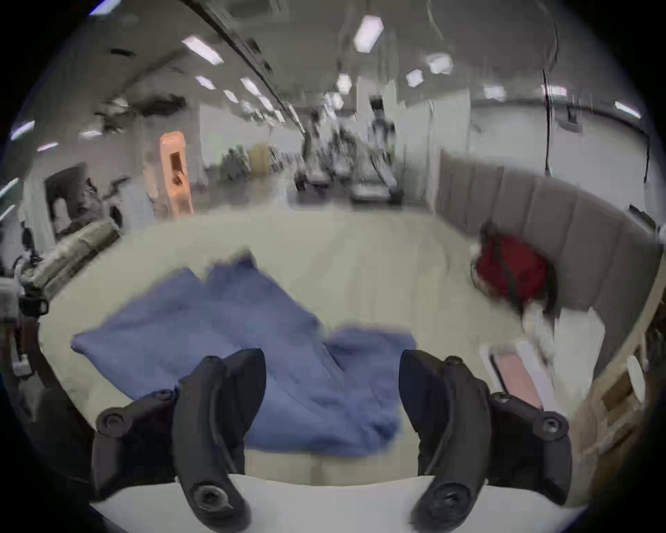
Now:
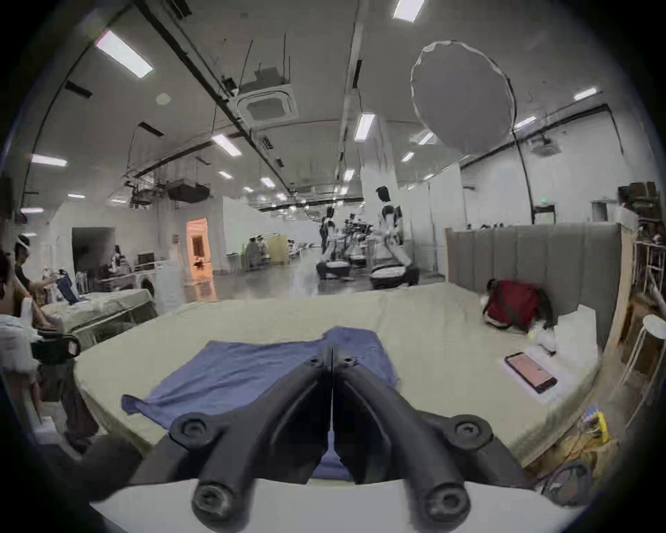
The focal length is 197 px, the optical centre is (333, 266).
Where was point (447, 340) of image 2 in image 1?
[415, 295]
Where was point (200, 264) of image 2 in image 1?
[178, 180]
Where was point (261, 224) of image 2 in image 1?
[243, 133]
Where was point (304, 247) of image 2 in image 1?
[287, 158]
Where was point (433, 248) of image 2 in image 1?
[424, 174]
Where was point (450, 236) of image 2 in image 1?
[444, 159]
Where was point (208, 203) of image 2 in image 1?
[184, 114]
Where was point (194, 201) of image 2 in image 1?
[169, 114]
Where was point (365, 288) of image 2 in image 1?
[343, 206]
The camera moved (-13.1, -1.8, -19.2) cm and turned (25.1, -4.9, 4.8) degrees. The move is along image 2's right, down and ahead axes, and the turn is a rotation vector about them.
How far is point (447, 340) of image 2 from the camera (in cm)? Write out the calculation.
Match in image 1: (415, 295)
Lens distortion: too large to triangulate
Depth by eye ~ 53.0 cm
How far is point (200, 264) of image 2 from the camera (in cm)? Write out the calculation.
Match in image 1: (178, 180)
Lens distortion: too large to triangulate
Depth by eye ~ 697.7 cm
